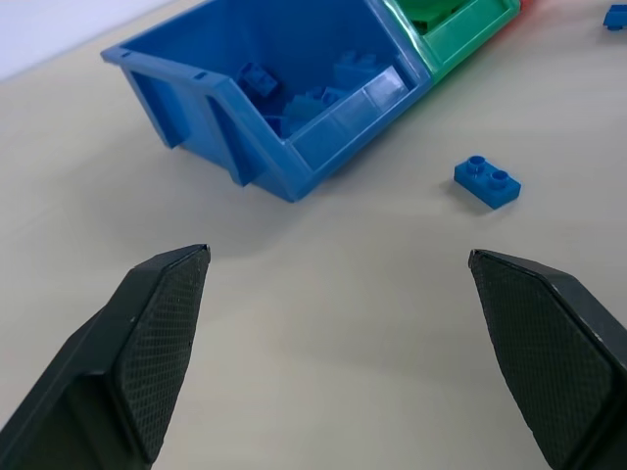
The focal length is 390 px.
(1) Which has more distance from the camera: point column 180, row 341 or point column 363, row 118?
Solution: point column 363, row 118
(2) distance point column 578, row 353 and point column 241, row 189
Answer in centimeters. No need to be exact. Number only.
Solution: 23
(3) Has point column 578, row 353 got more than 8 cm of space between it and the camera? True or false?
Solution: false
